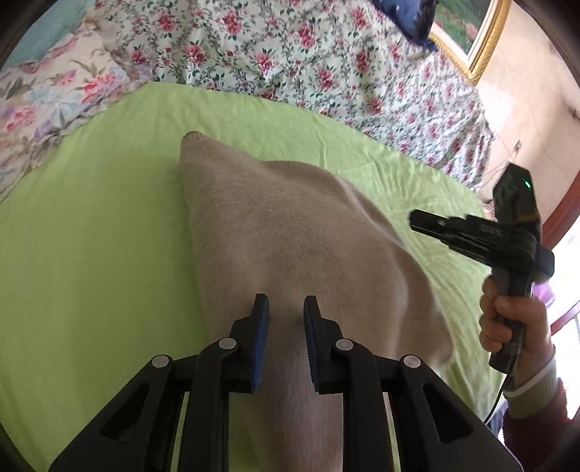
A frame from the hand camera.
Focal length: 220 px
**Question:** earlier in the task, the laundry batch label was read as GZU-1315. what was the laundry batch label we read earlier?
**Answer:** the laundry batch label was GZU-1315.

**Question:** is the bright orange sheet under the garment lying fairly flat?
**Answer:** the sheet under the garment is light green, not orange, and it looks fairly flat.

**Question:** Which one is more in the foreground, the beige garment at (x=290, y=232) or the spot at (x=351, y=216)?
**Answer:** beige garment at (x=290, y=232)

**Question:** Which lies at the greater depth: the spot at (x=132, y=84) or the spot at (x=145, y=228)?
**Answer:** spot at (x=132, y=84)

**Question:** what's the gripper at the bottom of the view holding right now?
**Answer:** it doesn't look like it's holding anything, its two jaws are open with nothing between them.

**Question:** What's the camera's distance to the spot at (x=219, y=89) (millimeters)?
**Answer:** 388

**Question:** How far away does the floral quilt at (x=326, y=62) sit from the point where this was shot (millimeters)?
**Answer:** 366

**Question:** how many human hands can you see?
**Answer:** just one

